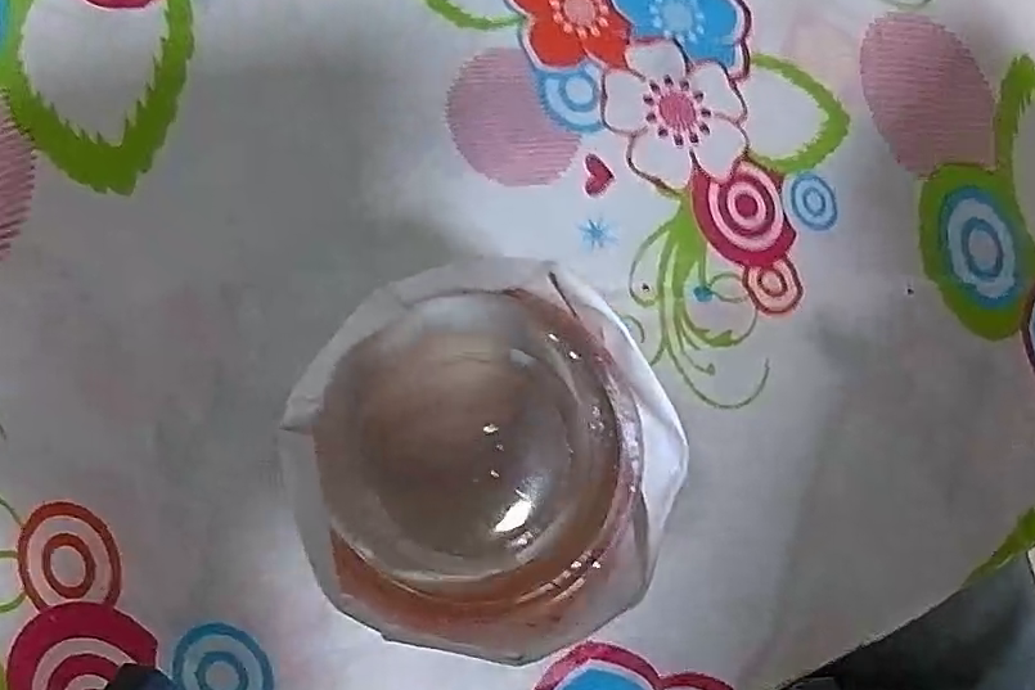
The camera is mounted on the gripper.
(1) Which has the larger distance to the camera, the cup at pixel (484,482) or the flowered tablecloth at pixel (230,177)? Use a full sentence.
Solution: As for the cup at pixel (484,482) and the flowered tablecloth at pixel (230,177), the farther away is the flowered tablecloth.
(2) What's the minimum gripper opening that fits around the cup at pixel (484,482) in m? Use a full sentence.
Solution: For the cup at pixel (484,482), the width is 0.062 meters.
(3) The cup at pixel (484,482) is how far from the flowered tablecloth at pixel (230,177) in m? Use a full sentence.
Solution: The flowered tablecloth at pixel (230,177) and the cup at pixel (484,482) are 0.114 meters apart.
